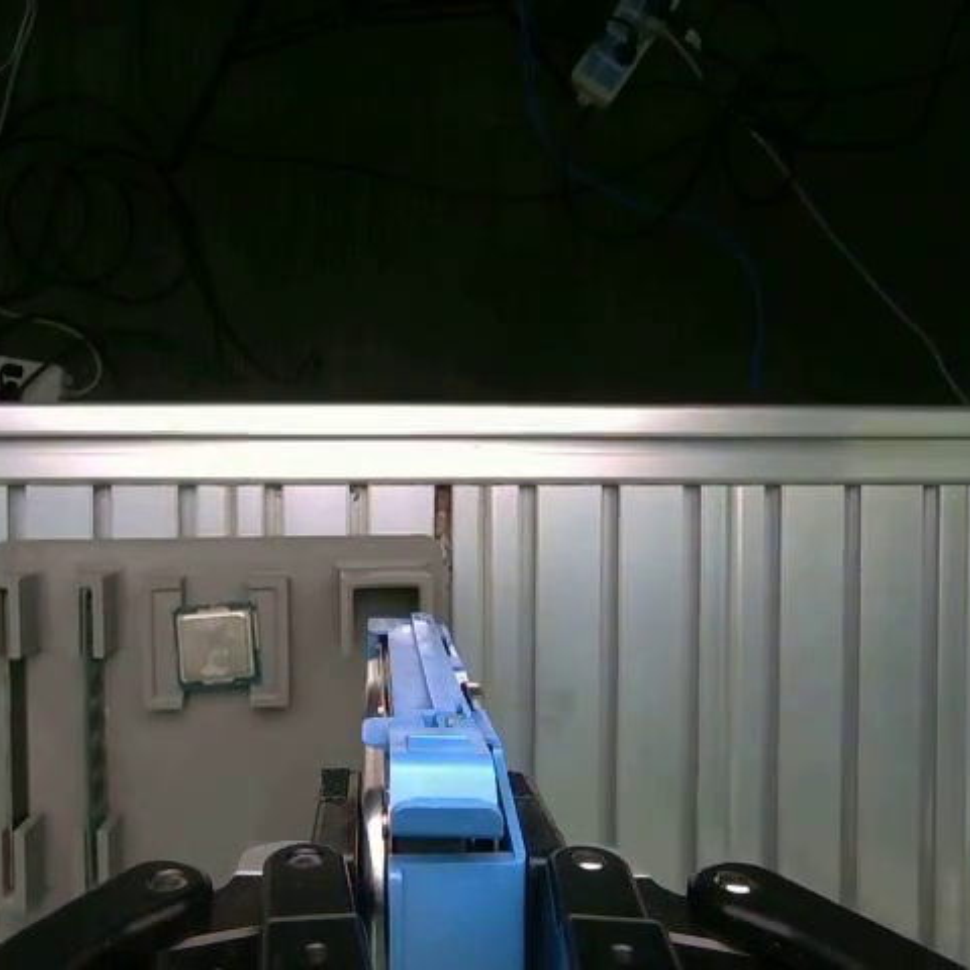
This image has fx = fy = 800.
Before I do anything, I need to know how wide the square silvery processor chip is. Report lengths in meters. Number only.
0.034

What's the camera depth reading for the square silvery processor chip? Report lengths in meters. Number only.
0.355

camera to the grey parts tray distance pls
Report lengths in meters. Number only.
0.366

